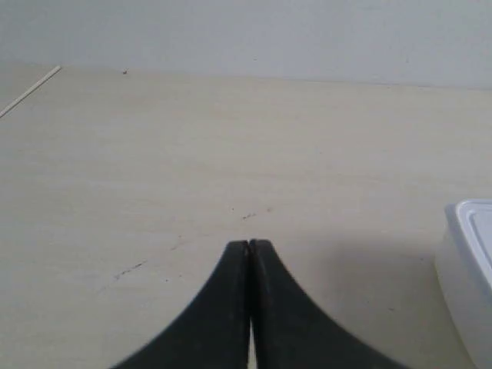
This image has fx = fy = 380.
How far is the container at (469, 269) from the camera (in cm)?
28.1
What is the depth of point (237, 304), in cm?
8.0
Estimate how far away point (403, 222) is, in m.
0.382
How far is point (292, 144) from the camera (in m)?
0.495
